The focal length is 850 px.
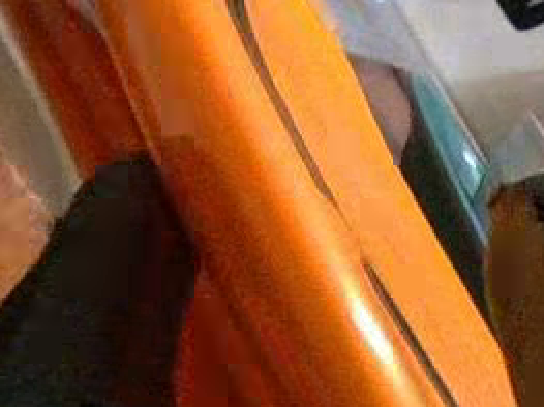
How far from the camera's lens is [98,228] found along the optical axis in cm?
8.0

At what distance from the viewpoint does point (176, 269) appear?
87 millimetres

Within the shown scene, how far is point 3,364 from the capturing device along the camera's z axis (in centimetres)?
6.7

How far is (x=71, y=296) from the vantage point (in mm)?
73

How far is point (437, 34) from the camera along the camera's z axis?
2.476 feet

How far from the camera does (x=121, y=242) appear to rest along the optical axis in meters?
0.08
